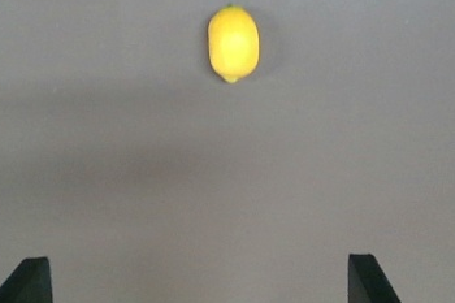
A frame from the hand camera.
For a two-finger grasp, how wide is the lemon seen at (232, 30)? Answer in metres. Somewhere near 0.058 m.
